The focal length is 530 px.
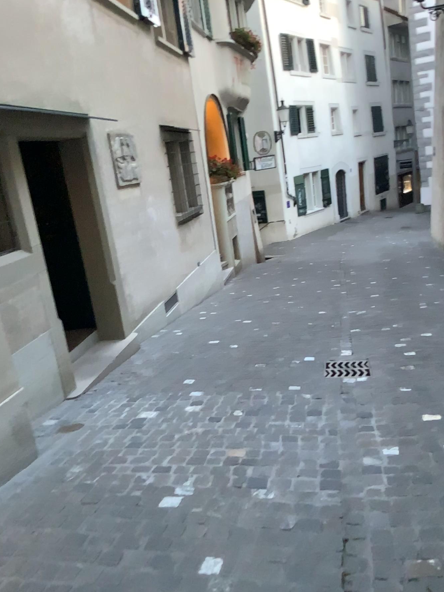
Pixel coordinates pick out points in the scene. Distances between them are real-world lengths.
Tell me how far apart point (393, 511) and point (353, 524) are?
20 cm

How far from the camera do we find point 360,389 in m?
3.87

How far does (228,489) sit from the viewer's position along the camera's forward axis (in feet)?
8.60

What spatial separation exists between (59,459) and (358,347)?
2.89 meters

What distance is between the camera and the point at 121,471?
289 centimetres

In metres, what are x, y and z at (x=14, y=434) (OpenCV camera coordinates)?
(-1.18, 0.79, 3.02)

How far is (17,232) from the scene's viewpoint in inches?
157

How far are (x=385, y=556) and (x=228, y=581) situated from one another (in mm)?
606

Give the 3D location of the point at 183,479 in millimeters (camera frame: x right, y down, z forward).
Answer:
(-197, 952, 2754)

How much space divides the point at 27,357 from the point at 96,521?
1798 millimetres

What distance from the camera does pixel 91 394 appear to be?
4363 mm

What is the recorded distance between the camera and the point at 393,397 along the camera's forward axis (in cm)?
364

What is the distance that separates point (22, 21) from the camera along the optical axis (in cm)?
426

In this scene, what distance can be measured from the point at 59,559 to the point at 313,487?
1194mm

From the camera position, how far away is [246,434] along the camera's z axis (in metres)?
3.27

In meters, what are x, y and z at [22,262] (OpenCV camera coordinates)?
(-1.48, -0.24, 3.90)

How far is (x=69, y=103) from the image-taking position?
484 centimetres

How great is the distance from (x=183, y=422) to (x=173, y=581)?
159cm
